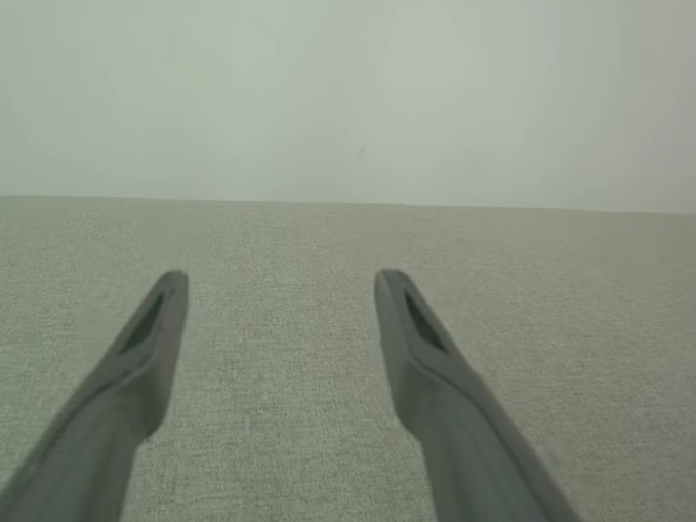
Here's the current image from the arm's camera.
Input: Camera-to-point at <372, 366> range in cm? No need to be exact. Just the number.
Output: 28
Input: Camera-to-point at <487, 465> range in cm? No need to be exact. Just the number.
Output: 7
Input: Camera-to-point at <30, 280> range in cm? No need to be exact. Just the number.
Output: 29
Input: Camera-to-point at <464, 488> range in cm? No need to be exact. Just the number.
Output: 7
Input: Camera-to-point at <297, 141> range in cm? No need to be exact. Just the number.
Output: 68
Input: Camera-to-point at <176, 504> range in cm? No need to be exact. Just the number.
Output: 19
